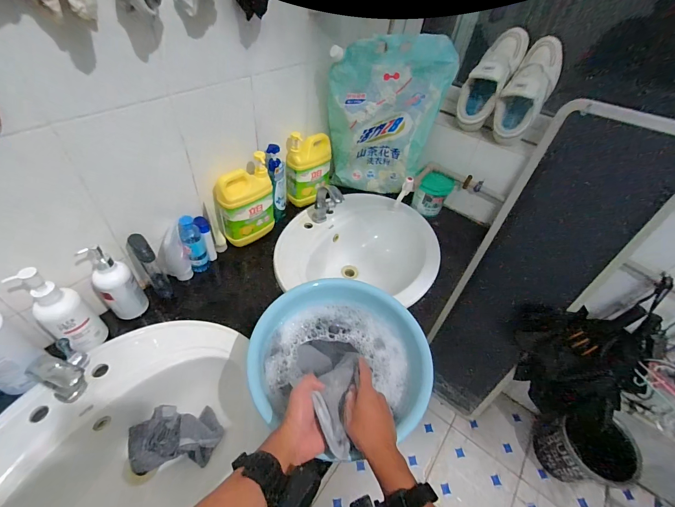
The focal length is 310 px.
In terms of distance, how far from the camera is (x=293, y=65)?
30.20 inches

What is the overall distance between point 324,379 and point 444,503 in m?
1.066

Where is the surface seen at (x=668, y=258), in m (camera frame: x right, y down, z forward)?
(0.863, 0.014, 0.805)

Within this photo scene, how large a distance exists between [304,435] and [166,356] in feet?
1.279

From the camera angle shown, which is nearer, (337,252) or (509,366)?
(337,252)

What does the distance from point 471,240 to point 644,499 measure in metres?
1.223

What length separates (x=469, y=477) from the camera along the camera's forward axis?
1.223 m

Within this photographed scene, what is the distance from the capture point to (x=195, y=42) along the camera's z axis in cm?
57.3

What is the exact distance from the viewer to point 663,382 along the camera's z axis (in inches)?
33.97

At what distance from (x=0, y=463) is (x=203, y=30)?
2.650 feet

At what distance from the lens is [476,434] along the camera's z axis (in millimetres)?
1334

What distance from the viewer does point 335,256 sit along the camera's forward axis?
1008mm

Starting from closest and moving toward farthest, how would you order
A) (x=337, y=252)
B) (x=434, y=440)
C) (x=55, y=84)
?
(x=55, y=84) → (x=337, y=252) → (x=434, y=440)

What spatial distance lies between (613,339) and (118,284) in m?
1.338

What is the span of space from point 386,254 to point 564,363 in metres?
0.696

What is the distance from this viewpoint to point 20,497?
1.602 feet

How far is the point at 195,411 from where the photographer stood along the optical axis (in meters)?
0.686

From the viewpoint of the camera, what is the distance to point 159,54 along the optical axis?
53.8 cm

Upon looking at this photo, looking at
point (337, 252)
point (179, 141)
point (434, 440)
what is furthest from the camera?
point (434, 440)

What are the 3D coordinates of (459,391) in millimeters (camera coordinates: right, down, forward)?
(538, 609, 1363)

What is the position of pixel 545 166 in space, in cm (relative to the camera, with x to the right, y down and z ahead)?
(71.7, -30.0, 106.3)

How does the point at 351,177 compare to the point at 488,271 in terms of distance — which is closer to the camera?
the point at 351,177

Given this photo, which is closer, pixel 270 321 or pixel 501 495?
pixel 270 321
